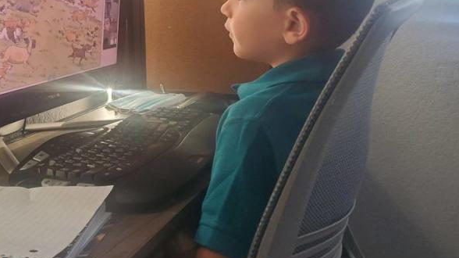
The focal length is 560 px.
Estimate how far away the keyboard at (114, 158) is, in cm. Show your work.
Edges: (10, 182), (215, 146)
Actual size ≈ 29.8 cm
Apparent size = √((215 − 10)² + (182 − 146)²) = 208 px
Depth = focal length × actual size / apparent size = 560 × 29.8 / 208 = 80.2 cm
